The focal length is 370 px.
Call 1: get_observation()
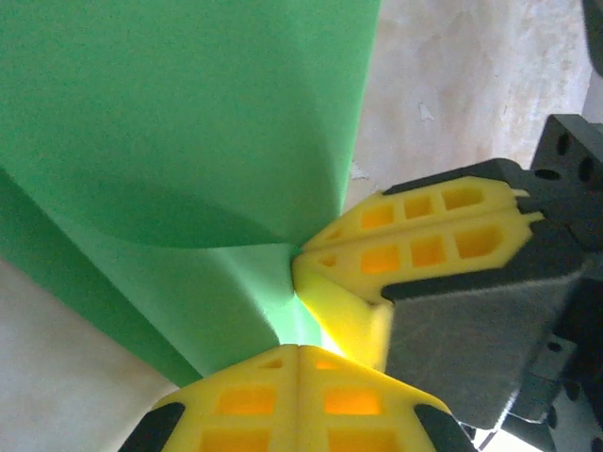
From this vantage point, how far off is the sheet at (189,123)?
In camera coordinates, the sheet at (189,123) has a depth of 0.080 m.
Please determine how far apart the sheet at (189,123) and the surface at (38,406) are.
Between the sheet at (189,123) and the surface at (38,406), the distance is 0.063 m.
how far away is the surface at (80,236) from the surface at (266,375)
Going straight from the surface at (266,375) to the surface at (80,236) covers 0.044 m.
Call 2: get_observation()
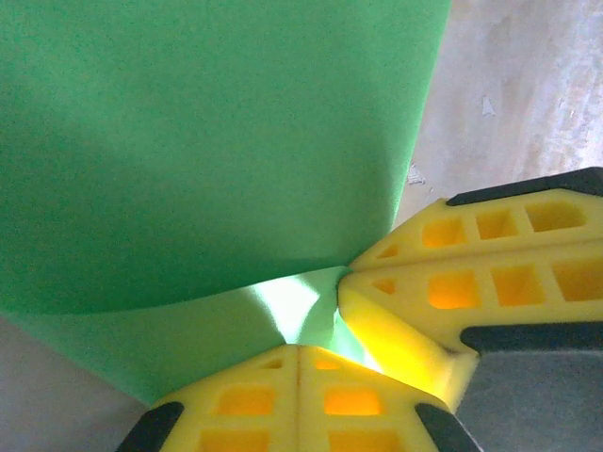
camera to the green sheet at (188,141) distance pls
The estimated depth of the green sheet at (188,141) from the camera is 0.058 m.
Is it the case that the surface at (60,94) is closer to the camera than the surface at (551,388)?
yep
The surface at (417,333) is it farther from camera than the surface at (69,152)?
yep
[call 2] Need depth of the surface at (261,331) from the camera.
The camera is separated from the surface at (261,331) by 0.082 m.
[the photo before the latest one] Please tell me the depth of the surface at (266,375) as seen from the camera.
The surface at (266,375) has a depth from the camera of 0.075 m.
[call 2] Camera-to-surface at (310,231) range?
Seen from the camera, the surface at (310,231) lies at a depth of 0.085 m.
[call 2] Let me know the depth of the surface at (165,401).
From where the picture was taken, the surface at (165,401) is about 0.065 m away.
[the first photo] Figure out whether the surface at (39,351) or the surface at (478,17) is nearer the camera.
Comparing the surface at (478,17) and the surface at (39,351), the smaller distance from the camera belongs to the surface at (39,351).
